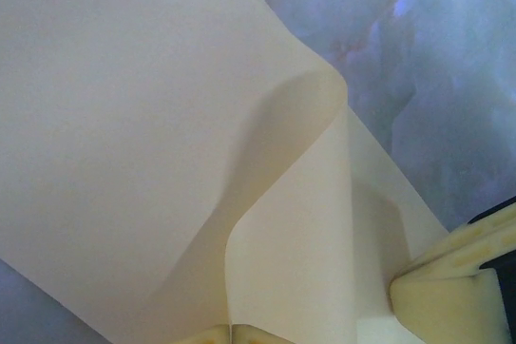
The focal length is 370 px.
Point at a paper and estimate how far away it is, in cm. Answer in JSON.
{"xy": [149, 160], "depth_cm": 9.6}
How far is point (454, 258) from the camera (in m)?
0.11
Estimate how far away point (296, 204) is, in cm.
11.0
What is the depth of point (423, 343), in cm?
13.2
